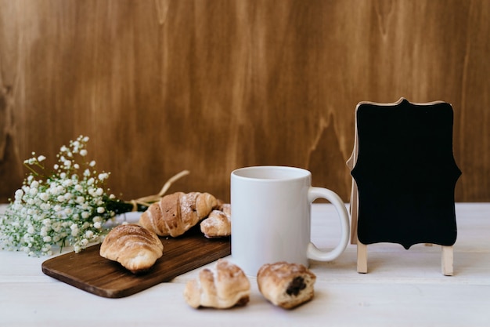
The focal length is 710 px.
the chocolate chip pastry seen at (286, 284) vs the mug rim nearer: the chocolate chip pastry
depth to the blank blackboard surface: 71.2 centimeters
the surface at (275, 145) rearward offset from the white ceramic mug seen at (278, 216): 32.6 centimeters
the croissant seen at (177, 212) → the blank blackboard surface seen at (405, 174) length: 27.0 centimeters
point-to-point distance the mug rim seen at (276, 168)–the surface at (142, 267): 18.5 centimeters
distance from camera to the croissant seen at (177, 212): 82.8 centimeters
